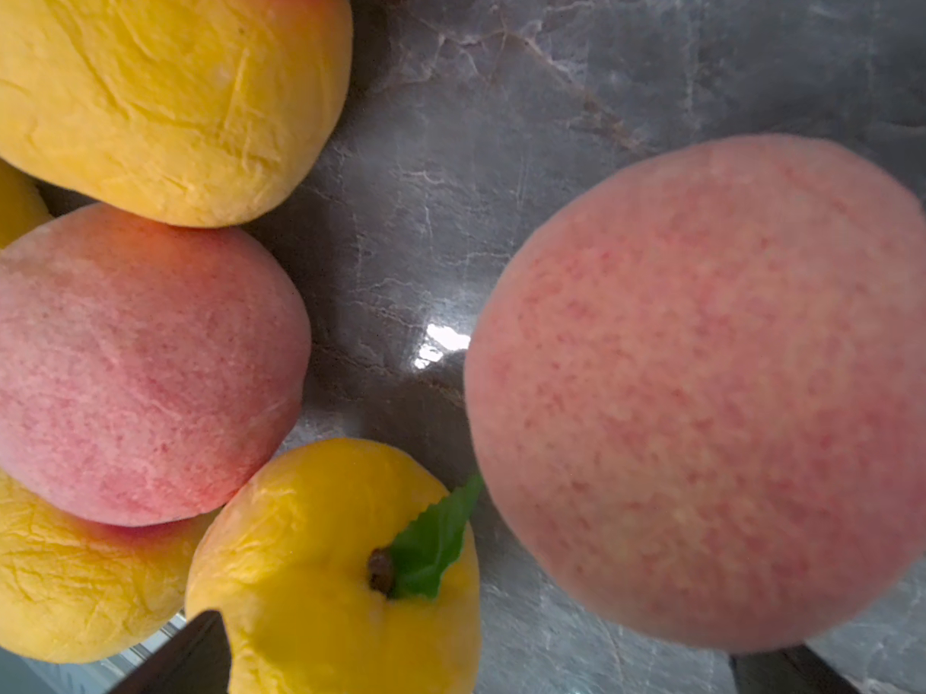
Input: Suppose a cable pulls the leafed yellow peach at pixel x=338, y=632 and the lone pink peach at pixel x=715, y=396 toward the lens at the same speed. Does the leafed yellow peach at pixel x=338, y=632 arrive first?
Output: no
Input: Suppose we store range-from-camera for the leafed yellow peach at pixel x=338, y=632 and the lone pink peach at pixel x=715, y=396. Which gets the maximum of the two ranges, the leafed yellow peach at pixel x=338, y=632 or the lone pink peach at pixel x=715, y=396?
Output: the leafed yellow peach
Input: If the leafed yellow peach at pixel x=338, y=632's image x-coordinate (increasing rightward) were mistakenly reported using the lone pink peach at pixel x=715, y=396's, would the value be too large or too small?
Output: too large
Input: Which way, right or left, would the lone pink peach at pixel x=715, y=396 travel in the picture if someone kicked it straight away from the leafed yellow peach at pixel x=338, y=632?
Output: right
